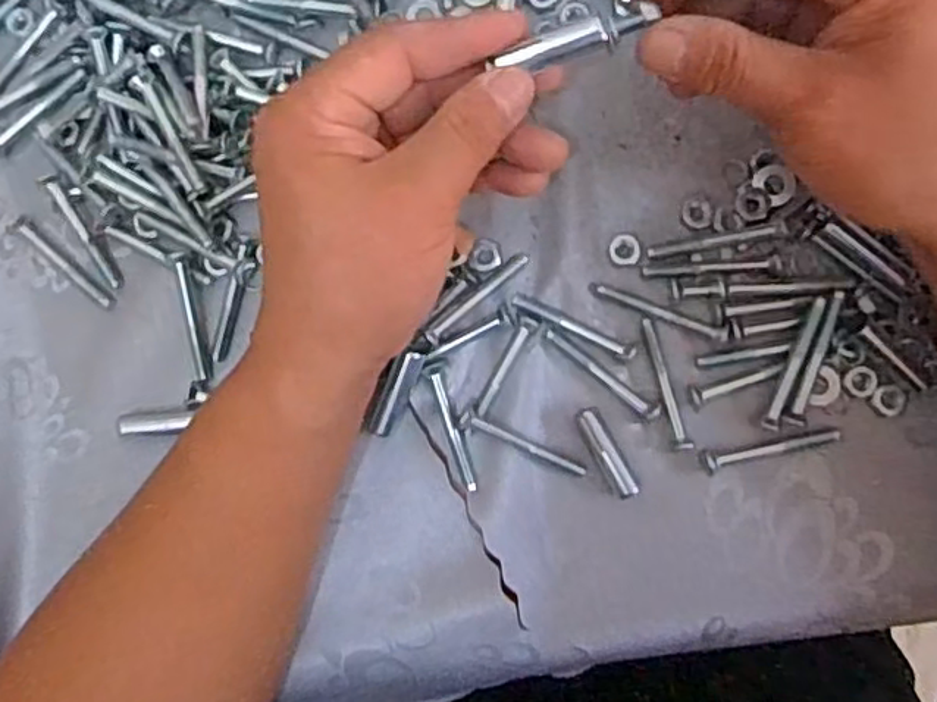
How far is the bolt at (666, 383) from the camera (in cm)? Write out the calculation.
Endpoints: (642, 318), (684, 450)
True size ≈ 5.7 cm
Size in the image = √((684 − 642)² + (450 − 318)²) = 139 px
Focal length ≈ 860 px
Distance = focal length × true size / size in the image = 860 × 5.7 / 139 = 35.3 cm
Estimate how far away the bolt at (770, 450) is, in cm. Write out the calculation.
Endpoints: (701, 464), (841, 436)
True size ≈ 5.8 cm
Size in the image = √((841 − 701)² + (464 − 436)²) = 143 px
Distance = focal length × true size / size in the image = 860 × 5.8 / 143 = 34.9 cm
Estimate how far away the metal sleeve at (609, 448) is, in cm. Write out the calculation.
Endpoints: (581, 409), (630, 497)
True size ≈ 4.2 cm
Size in the image = √((630 − 581)² + (497 − 409)²) = 101 px
Distance = focal length × true size / size in the image = 860 × 4.2 / 101 = 35.8 cm
